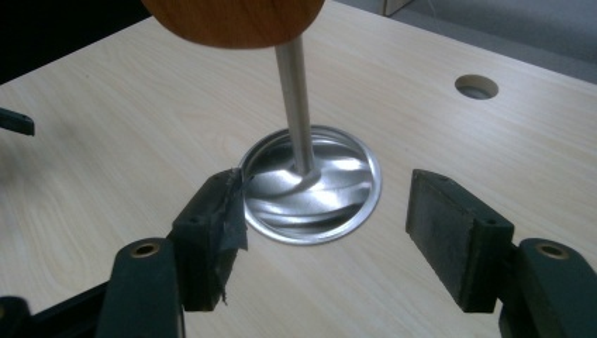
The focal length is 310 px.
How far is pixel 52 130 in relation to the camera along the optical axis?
1.307 ft

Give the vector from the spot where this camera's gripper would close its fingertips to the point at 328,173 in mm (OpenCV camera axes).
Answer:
(22, -1, 194)

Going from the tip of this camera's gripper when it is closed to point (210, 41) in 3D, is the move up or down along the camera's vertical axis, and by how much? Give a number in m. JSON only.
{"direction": "up", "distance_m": 0.072}

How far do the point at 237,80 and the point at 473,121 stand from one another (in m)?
0.30

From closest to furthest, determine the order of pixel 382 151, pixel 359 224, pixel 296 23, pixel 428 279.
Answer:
pixel 296 23
pixel 428 279
pixel 359 224
pixel 382 151

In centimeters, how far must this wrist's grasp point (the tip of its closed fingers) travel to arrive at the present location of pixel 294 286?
16.4

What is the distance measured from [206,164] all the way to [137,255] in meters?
0.28

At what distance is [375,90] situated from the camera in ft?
1.26

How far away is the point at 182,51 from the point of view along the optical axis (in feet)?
1.58

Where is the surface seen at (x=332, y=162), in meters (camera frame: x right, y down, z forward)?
(0.036, -0.006, 0.314)

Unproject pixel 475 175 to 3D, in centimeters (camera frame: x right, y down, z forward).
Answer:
(17.2, 0.7, 29.6)

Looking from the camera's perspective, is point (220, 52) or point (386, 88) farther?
point (220, 52)

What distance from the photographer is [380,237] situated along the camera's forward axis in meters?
0.27

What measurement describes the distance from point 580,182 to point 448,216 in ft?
0.99

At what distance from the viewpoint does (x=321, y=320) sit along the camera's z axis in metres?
0.23

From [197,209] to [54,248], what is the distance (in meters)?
0.31

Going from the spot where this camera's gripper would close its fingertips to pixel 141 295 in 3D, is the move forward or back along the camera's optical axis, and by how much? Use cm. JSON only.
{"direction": "back", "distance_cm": 6.0}

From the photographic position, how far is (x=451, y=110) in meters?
0.35

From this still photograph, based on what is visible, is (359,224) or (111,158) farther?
(111,158)

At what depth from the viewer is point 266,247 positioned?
0.27 metres

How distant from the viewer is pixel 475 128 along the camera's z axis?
0.33 m

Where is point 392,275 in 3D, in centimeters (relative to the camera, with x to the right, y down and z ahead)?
(7.6, 8.6, 24.7)

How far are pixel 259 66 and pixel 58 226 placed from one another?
306 mm

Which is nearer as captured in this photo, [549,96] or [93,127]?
[549,96]

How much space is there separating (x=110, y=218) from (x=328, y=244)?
0.720 feet

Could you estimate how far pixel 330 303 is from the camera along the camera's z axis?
0.24 metres

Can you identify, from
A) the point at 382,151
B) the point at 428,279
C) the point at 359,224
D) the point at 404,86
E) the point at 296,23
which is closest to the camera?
the point at 296,23
